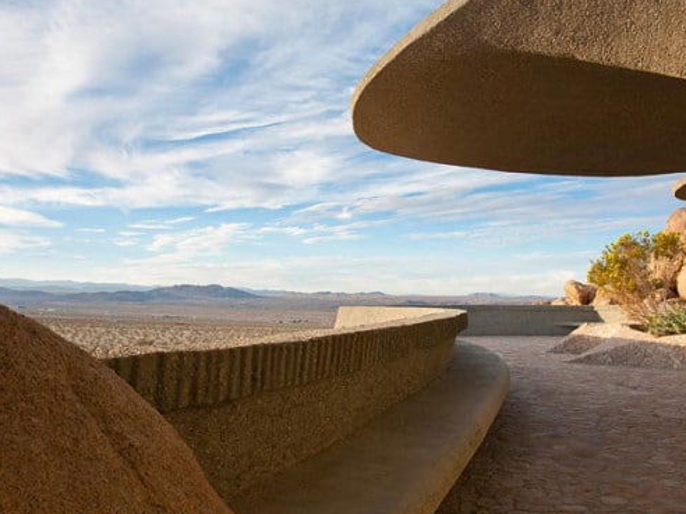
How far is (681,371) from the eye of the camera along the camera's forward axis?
10014 mm

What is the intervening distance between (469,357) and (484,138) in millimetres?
2805

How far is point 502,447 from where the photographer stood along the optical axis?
538 cm

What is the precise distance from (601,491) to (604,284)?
17269mm

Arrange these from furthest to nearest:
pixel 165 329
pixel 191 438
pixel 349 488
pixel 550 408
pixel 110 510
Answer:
1. pixel 165 329
2. pixel 550 408
3. pixel 349 488
4. pixel 191 438
5. pixel 110 510

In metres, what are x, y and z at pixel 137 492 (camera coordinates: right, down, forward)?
(-0.46, 0.54, 1.53)

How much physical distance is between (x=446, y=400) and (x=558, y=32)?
309cm

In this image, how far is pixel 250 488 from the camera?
2954 millimetres

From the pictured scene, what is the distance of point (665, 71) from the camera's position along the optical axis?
15.0 feet

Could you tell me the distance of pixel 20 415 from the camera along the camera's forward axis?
1387mm

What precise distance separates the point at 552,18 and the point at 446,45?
0.89 m

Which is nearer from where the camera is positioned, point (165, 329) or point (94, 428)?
point (94, 428)

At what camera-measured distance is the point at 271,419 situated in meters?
3.05

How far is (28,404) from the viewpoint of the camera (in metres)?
1.42

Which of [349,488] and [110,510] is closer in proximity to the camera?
[110,510]

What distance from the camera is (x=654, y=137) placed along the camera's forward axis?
25.2ft

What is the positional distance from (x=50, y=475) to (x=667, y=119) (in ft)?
24.6

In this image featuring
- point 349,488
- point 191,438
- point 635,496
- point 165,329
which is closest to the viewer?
point 191,438

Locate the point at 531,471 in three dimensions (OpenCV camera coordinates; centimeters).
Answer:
(143, 162, 469)

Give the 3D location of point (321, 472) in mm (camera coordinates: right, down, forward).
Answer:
(-98, 1086, 3252)

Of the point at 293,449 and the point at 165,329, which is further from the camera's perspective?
the point at 165,329

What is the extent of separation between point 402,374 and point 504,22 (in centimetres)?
291

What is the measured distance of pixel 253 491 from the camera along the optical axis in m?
2.95
